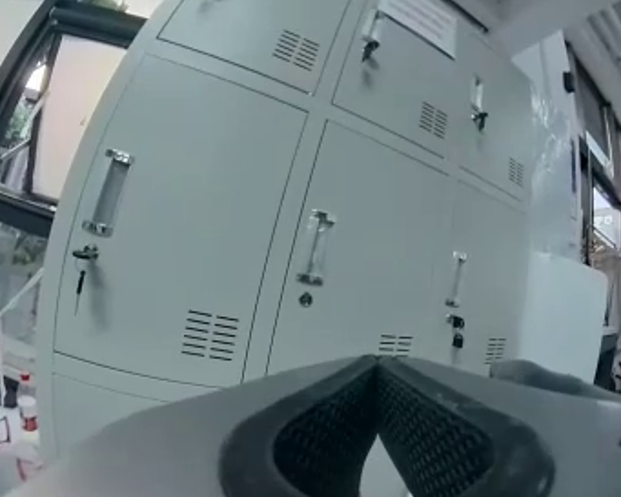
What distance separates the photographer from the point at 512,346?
21.21 inches

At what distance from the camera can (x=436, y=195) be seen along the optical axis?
0.469 meters

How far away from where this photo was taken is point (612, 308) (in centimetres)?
138.3

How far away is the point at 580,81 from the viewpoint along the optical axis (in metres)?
2.500

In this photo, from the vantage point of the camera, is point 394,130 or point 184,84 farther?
point 394,130

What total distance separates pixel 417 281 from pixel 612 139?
20.175 feet

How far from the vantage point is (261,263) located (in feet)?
1.261

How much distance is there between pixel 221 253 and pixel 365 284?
0.715ft

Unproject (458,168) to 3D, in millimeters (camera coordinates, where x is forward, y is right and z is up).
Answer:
(486, 294, 162)

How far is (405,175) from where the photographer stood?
0.449m

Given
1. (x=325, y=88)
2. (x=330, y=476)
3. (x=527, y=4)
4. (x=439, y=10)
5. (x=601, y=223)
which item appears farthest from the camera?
(x=601, y=223)

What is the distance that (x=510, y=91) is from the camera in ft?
1.828

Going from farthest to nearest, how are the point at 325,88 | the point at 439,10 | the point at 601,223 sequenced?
the point at 601,223 → the point at 439,10 → the point at 325,88

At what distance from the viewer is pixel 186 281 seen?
0.358 metres

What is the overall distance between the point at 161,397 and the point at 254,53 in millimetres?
514

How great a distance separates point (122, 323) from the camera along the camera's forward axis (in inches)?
13.17

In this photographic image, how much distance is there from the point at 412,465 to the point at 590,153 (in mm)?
4105

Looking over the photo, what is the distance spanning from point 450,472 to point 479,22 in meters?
2.061

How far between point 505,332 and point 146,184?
744mm

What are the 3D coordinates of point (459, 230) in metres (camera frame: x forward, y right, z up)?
(0.485, 0.291, 0.033)

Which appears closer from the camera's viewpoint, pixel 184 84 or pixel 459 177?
pixel 184 84

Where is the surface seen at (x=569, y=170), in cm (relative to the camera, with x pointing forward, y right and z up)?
(77.8, 103.2, 31.0)

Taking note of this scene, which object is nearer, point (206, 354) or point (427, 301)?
point (206, 354)
